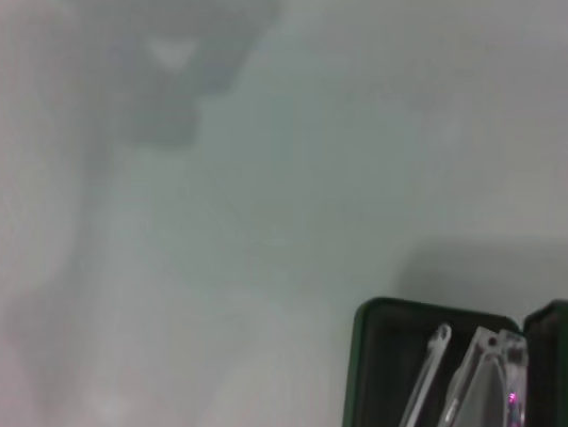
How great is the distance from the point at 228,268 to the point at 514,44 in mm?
179

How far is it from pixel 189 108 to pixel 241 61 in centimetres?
3.3

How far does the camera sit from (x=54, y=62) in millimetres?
284

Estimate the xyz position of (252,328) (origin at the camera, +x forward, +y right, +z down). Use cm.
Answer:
(27.3, -1.4, 4.9)

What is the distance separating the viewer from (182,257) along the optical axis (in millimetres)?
275

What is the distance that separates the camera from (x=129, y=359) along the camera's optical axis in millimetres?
263

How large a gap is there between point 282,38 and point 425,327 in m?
0.15

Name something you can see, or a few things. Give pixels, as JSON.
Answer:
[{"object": "clear glasses", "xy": [481, 394]}, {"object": "green glasses case", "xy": [369, 384]}]

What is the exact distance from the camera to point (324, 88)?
30.1cm

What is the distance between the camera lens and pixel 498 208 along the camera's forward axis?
301 millimetres

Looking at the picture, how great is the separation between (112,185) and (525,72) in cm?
20.4

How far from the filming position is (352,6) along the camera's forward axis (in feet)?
1.02

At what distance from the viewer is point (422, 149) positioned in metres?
0.30

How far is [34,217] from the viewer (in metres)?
0.27

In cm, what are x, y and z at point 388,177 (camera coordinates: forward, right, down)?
(29.6, 4.8, -1.6)
